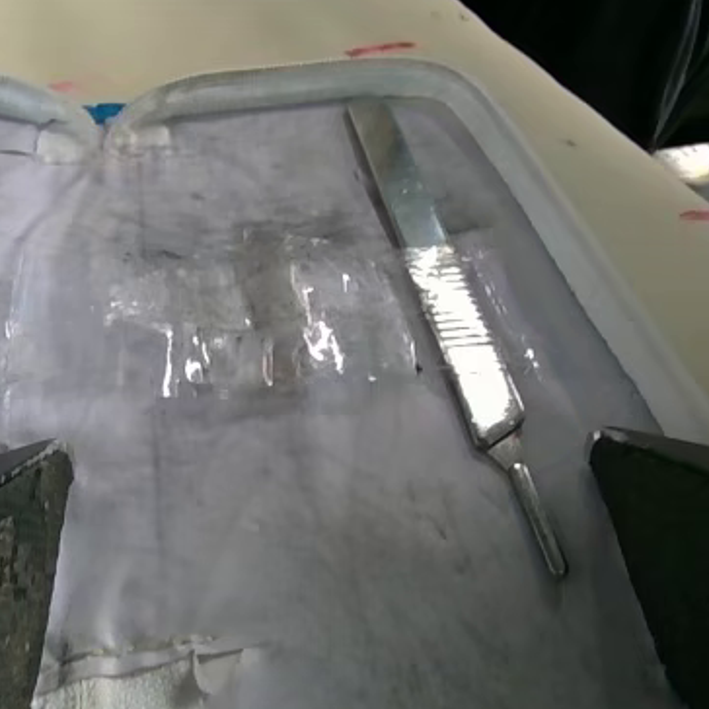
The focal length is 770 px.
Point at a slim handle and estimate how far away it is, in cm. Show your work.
Position in the image: (521, 480)
Edges: (514, 463), (563, 578)
Apparent size = √((563 − 514)² + (578 − 463)²) = 125 px
Actual size ≈ 1.6 cm
Distance = focal length × actual size ÷ apparent size = 770 × 1.6 ÷ 125 = 9.9 cm
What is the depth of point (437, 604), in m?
0.088
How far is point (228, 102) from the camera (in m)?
0.169
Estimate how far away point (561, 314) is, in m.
0.121
